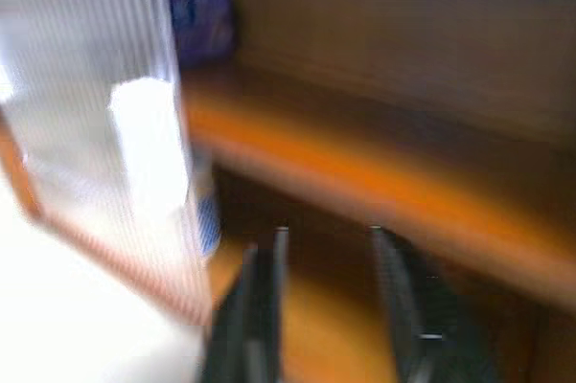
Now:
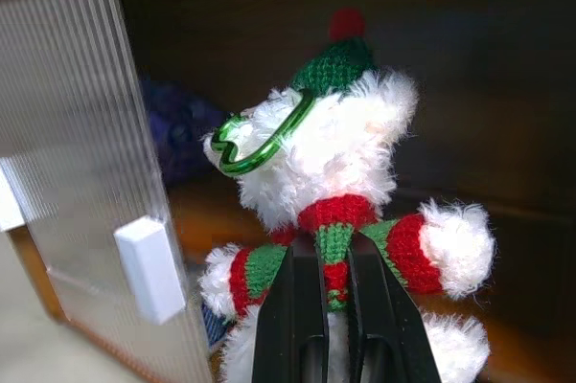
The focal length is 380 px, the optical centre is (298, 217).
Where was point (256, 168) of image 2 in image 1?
moved
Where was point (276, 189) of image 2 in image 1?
moved
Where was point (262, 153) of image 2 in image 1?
moved
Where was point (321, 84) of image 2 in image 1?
moved
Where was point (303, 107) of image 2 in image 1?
moved
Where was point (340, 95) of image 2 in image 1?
out of view
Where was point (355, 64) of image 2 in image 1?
moved
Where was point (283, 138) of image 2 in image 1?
out of view
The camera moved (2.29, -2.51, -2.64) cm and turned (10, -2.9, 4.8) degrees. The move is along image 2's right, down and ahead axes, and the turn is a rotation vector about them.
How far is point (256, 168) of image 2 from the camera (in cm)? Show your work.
In image 1: it moved, so can't triangulate
Estimated depth: about 11.5 cm
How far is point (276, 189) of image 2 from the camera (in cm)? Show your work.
In image 1: it moved, so can't triangulate
Estimated depth: about 11.6 cm
